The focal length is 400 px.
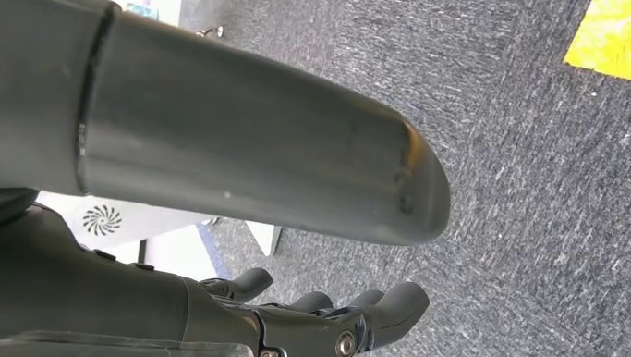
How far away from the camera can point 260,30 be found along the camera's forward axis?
5.807 feet

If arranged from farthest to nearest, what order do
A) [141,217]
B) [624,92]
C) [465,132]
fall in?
[141,217]
[465,132]
[624,92]

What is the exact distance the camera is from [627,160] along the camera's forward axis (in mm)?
582

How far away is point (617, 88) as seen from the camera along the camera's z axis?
0.598 metres

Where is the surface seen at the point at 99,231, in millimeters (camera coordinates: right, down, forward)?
(-671, 165, 1211)

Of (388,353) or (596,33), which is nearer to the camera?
(596,33)

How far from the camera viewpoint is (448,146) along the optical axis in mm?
861

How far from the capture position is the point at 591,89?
2.060ft

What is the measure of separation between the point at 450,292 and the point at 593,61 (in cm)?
49.4

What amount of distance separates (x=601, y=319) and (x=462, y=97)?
1.540ft

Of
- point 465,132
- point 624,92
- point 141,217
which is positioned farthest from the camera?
point 141,217

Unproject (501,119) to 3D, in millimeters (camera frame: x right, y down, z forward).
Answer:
(349, -110, 756)

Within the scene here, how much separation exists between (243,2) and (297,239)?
1.231 meters

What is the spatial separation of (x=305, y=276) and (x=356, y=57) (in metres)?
0.727

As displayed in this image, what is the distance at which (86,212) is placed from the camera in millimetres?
1163

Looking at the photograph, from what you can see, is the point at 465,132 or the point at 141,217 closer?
the point at 465,132

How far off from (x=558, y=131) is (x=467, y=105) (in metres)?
0.195

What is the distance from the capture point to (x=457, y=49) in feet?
2.794

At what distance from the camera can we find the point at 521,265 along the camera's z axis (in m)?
0.705

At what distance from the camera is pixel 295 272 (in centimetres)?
142.1

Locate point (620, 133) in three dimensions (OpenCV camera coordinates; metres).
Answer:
(0.449, -0.066, 0.591)

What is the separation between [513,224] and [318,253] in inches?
27.19
